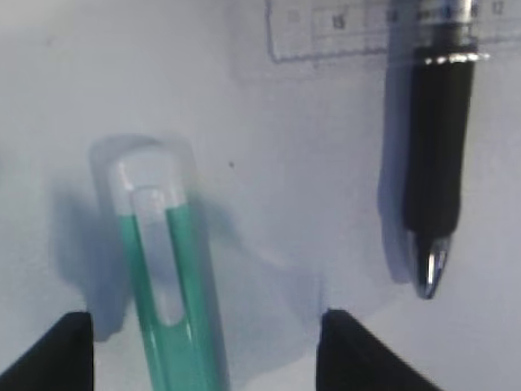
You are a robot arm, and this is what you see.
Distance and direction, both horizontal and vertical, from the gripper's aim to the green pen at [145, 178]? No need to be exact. To line the gripper up with the green pen at [145, 178], it should move 1 centimeter left and 4 centimeters up.
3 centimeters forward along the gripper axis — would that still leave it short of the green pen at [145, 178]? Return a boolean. false
